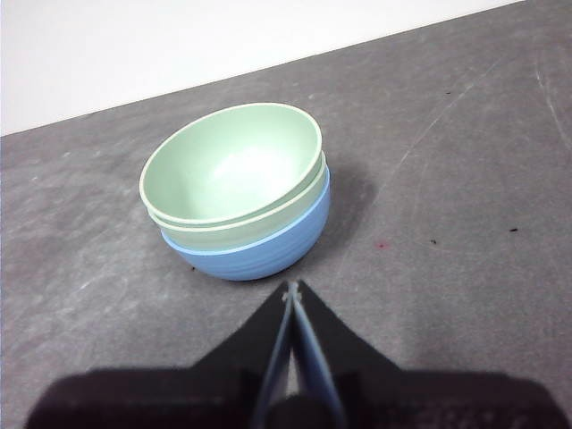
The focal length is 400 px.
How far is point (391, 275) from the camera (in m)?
0.279
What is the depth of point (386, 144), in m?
0.417
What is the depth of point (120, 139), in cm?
65.5
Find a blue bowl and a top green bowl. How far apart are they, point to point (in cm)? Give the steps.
Blue bowl: at (259, 259), depth: about 26.7 cm
Top green bowl: at (239, 161), depth: about 35.7 cm
Difference across the image: about 8.1 cm
Depth difference = 35.7 - 26.7 = 9.0 cm
Total distance = sqrt(difference across the image^2 + depth difference^2) = sqrt(8.1^2 + 9.0^2) = 12.1 cm
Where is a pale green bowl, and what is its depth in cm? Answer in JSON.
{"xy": [227, 236], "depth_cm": 25.0}
